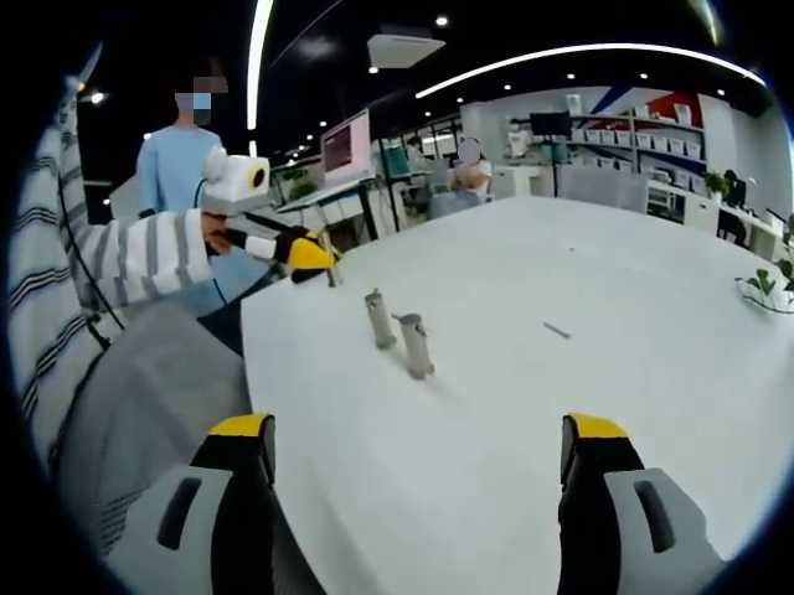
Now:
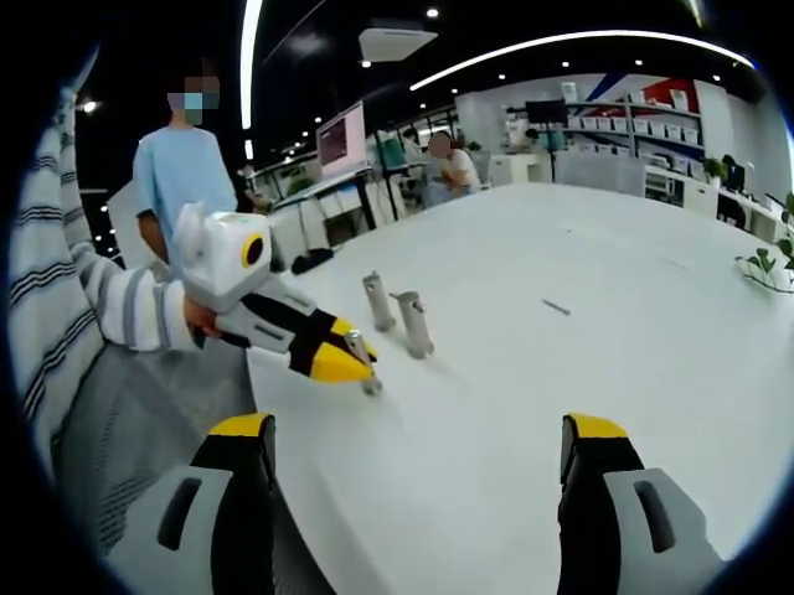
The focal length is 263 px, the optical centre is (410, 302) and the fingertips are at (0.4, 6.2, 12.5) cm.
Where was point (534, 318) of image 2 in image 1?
[534, 340]
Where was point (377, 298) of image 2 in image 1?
[379, 316]
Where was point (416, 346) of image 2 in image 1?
[416, 367]
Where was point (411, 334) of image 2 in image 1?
[412, 355]
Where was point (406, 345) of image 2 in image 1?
[406, 365]
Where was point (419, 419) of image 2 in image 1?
[419, 437]
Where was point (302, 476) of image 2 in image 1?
[298, 478]
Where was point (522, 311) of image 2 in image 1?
[523, 333]
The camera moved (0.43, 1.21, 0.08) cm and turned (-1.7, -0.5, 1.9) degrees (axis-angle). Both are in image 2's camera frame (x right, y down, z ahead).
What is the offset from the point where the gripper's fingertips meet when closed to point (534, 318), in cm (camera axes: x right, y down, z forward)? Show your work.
In image 1: (534, 340)
Lens distortion: too large to triangulate
Estimated depth ≈ 26.3 cm
Right of the camera ≈ 13.5 cm
Down from the camera ≈ 1.8 cm
Offset = (right, down, depth) − fingertips = (13.5, 1.8, 26.3) − (0.4, 6.2, 12.5) = (13.1, -4.4, 13.8) cm
Would closing now pinch that exact spot? no
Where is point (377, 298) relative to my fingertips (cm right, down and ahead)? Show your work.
In image 1: (379, 316)
Lens distortion: too large to triangulate
Estimated depth ≈ 28.5 cm
Right of the camera = (x − centre x) × depth / focal length = (377 − 410) × 28.5 / 263 = -3.6 cm
Down from the camera = (y − centre y) × depth / focal length = (298 − 302) × 28.5 / 263 = -0.4 cm
Offset = (right, down, depth) − fingertips = (-3.6, -0.4, 28.5) − (0.4, 6.2, 12.5) = (-4.0, -6.6, 16.0) cm
Would closing now pinch that exact spot? no
